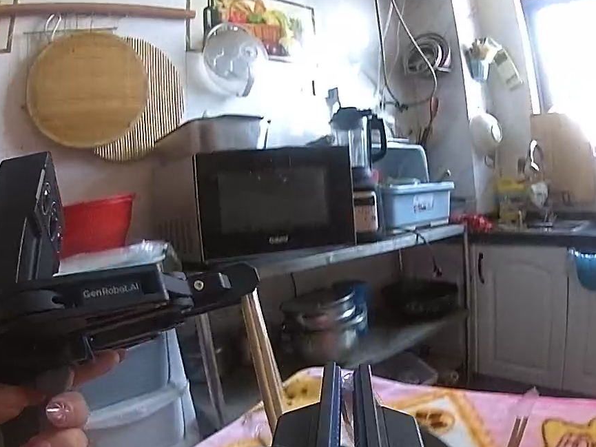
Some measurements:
> For a two-finger grasp, how wide is the microwave at 229,204? (Unit: millimetres)
248
> I'd like the distance from the camera to the microwave at 229,204. (Unit: millimetres)
946
